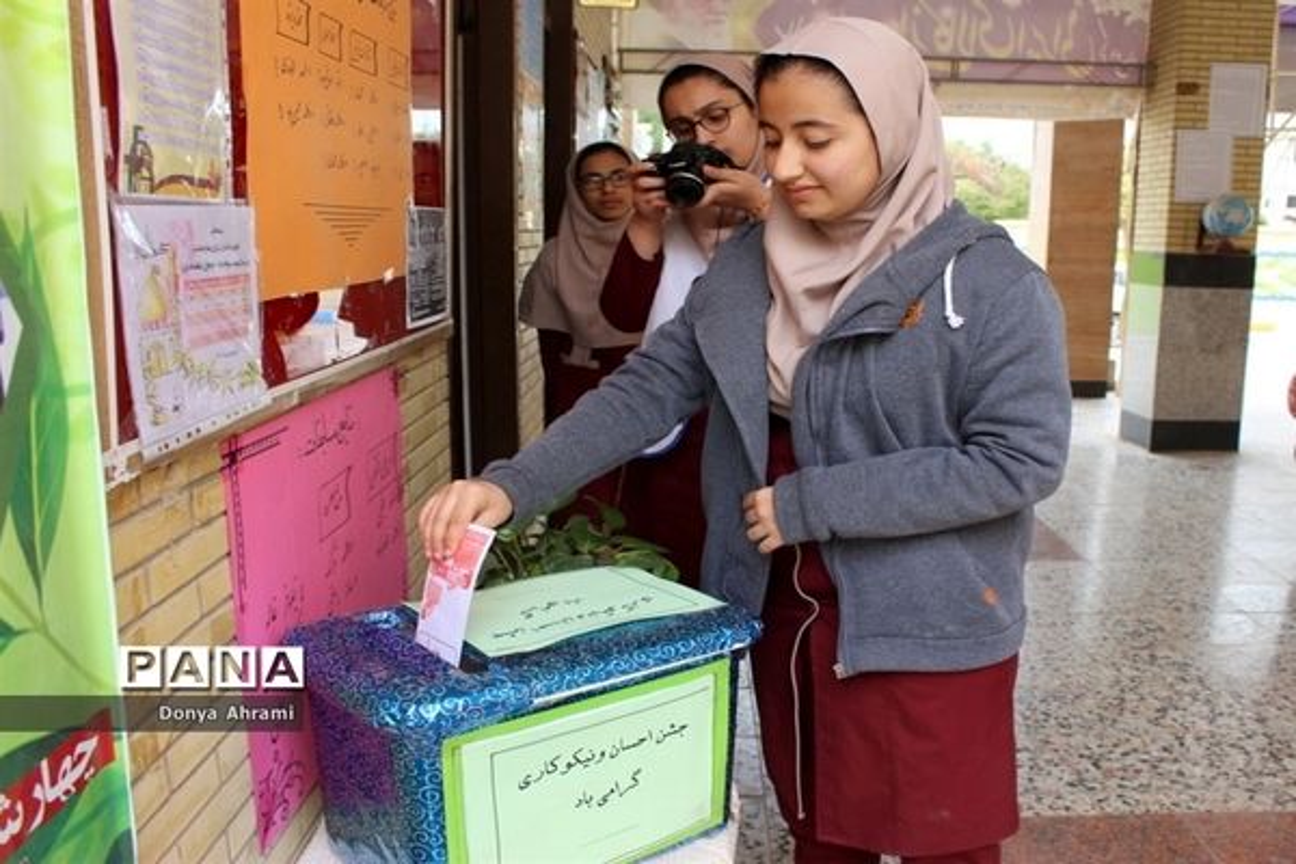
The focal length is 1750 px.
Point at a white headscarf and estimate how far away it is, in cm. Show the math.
Position in the image: (891, 204)
Endpoints: (783, 407), (899, 35)
Span in the image = √((899 - 783)² + (407 - 35)²) = 390 px
Physical span ≈ 52.5 cm
Depth = focal length × physical span / span in the image = 1750 × 52.5 / 390 = 235.6 cm
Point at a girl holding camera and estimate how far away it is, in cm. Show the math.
Position in the image: (685, 249)
Endpoints: (685, 582), (716, 55)
Span in the image = √((716 - 685)² + (582 - 55)²) = 528 px
Physical span ≈ 92.2 cm
Depth = focal length × physical span / span in the image = 1750 × 92.2 / 528 = 305.6 cm
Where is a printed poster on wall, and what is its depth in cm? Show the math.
Position in the image: (312, 547)
Endpoints: (264, 849), (346, 387)
Span in the image = √((346 - 264)² + (849 - 387)²) = 469 px
Physical span ≈ 67.5 cm
Depth = focal length × physical span / span in the image = 1750 × 67.5 / 469 = 251.9 cm
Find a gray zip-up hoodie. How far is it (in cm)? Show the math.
Position in the image: (860, 437)
Endpoints: (493, 463), (1063, 454)
Span in the image = √((1063 - 493)² + (463 - 454)²) = 570 px
Physical span ≈ 76.5 cm
Depth = focal length × physical span / span in the image = 1750 × 76.5 / 570 = 234.9 cm
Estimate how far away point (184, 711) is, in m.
2.18
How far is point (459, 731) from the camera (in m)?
2.10
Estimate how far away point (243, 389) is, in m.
2.24
